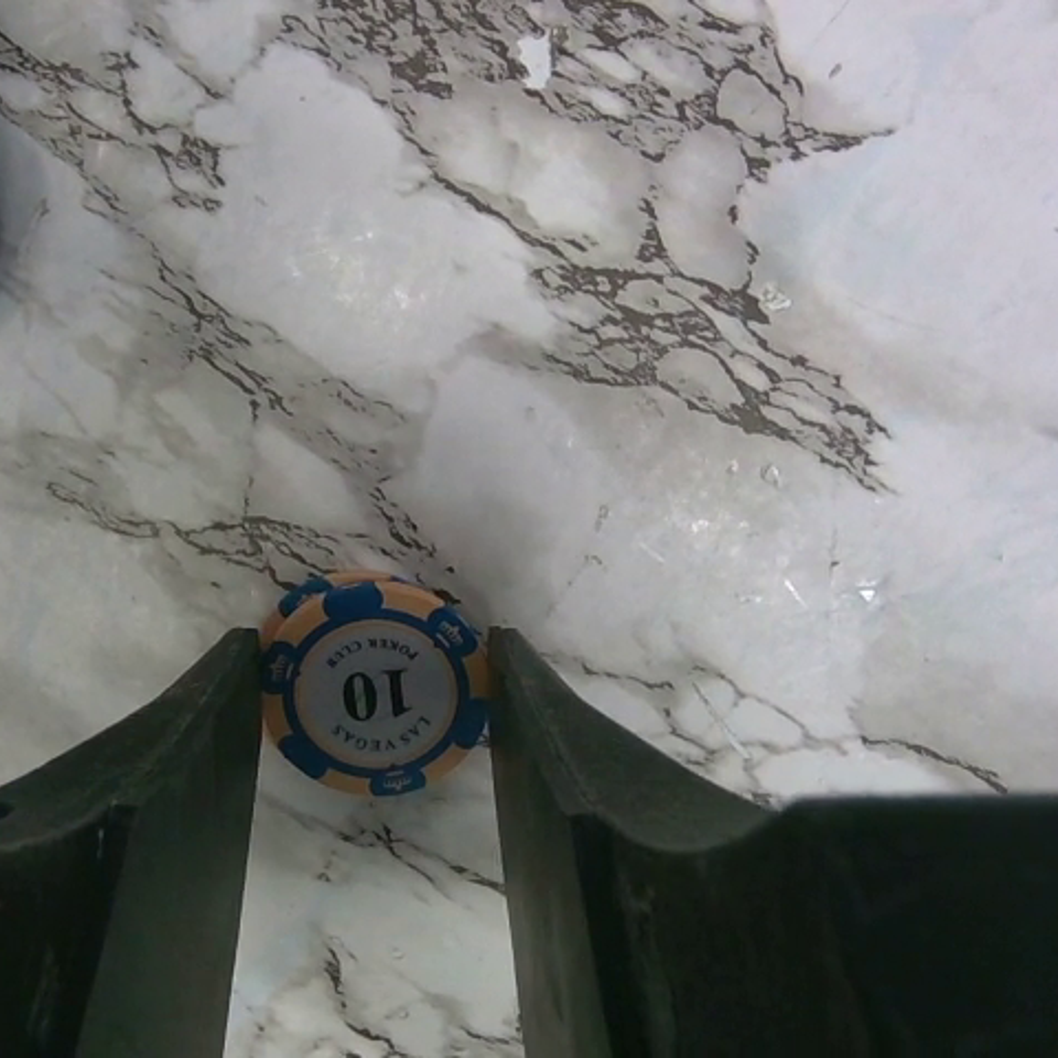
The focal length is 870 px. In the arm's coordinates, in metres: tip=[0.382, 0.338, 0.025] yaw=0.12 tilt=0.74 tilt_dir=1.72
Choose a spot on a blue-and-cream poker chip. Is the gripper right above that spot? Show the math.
Blue-and-cream poker chip: at (375, 686)
Where the gripper would land: (378, 648)
Offset right in the image ≈ -0.001 m
Offset up in the image ≈ -0.006 m
Image right, in the arm's axes = (cos(yaw), sin(yaw)) = (cos(0.12), sin(0.12)) = (0.993, 0.120)
Image up, in the arm's axes = (-sin(yaw), cos(yaw)) = (-0.120, 0.993)
Move = offset right · image right + offset up · image up = -0.001 · (0.993, 0.120) + (-0.006) · (-0.120, 0.993) = (0.000, -0.006) m
Goal = tip + move = (0.382, 0.338) + (0.000, -0.006) = (0.382, 0.332) m
Distance to move = √(0.000² + (-0.006)²) = 0.006 m
Lined up (within 0.02 m)? 0.006 < 0.02, so yes
